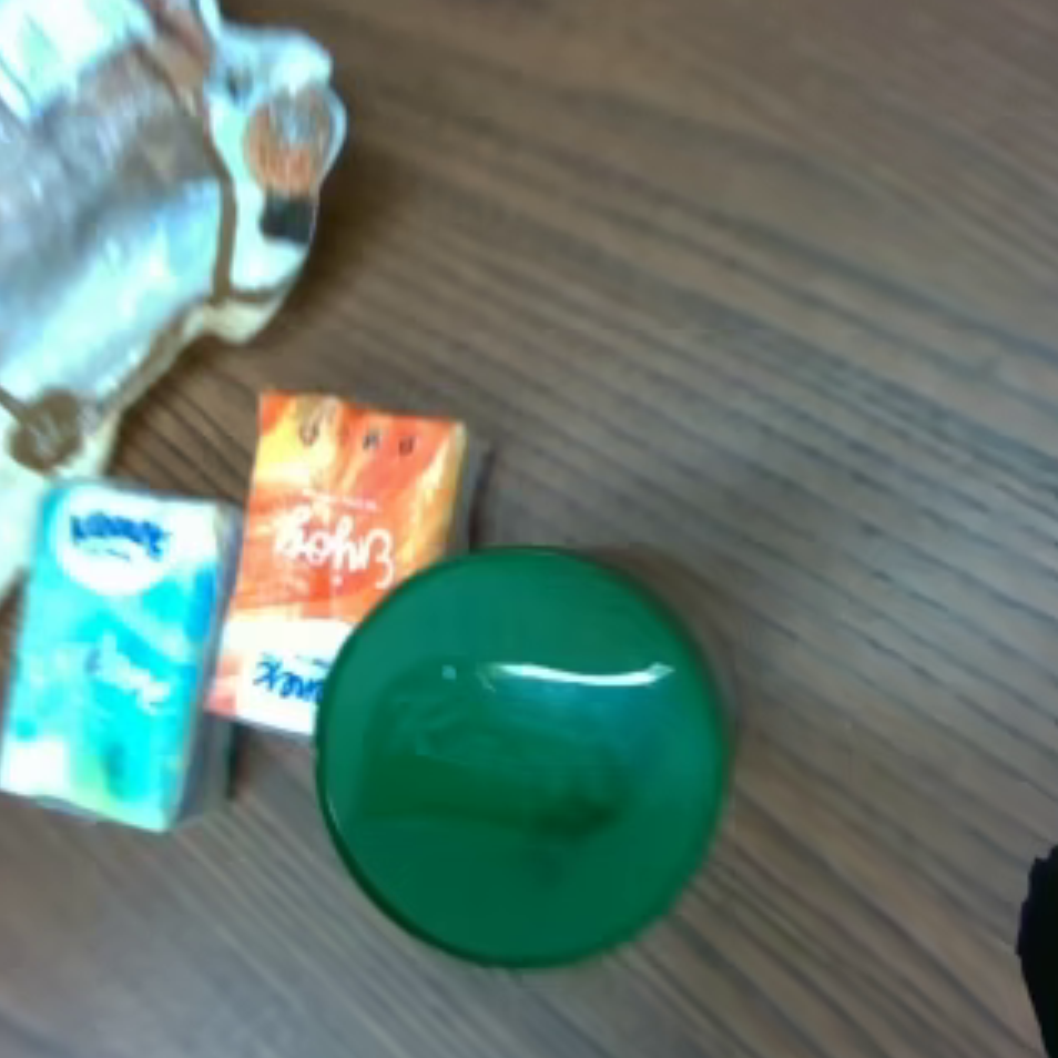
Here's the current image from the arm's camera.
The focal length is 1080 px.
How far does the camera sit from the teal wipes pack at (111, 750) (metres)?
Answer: 0.243 m
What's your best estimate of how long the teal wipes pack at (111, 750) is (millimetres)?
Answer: 73 mm
